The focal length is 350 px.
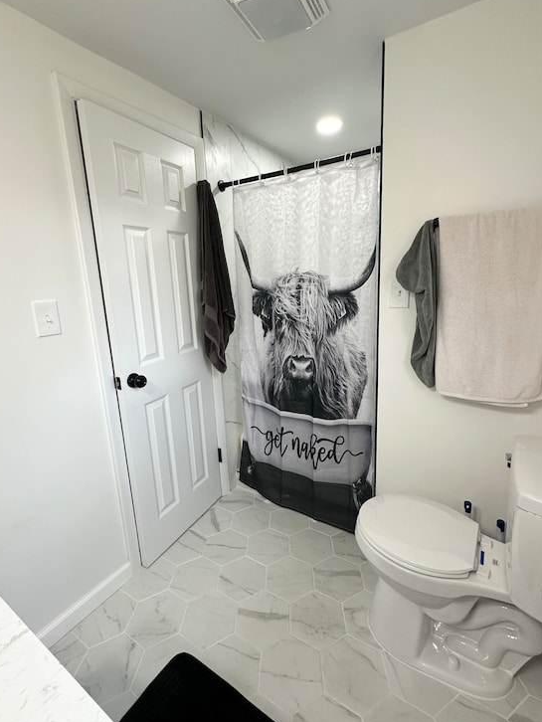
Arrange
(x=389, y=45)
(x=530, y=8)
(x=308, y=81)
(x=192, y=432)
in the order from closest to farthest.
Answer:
1. (x=530, y=8)
2. (x=389, y=45)
3. (x=308, y=81)
4. (x=192, y=432)

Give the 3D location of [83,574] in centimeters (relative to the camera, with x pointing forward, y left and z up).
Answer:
(152, 79, -89)

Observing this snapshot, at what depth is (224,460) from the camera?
7.24 ft

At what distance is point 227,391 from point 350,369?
0.83m

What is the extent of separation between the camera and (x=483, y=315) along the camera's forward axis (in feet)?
4.16

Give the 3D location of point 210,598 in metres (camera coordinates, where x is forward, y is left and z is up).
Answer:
(1.58, 0.26, -1.02)

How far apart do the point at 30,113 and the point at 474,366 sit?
181 cm

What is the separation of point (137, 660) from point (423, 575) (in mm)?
1075

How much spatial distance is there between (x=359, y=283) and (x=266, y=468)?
122 centimetres

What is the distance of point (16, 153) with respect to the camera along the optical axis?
1.16 metres

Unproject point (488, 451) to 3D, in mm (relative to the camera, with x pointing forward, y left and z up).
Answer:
(1403, -861, -355)

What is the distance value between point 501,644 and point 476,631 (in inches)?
3.0

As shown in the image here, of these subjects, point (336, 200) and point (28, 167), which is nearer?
point (28, 167)

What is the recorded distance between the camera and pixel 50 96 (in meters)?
1.22

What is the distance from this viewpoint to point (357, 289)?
161 centimetres

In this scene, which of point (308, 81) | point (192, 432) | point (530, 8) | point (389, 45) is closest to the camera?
point (530, 8)

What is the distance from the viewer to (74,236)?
1.34m

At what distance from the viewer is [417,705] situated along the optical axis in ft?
3.86

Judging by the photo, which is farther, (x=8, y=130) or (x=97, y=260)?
(x=97, y=260)

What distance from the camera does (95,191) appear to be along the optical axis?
1344mm

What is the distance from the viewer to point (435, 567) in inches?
44.9

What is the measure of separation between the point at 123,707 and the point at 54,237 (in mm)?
1623

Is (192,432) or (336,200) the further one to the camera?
(192,432)
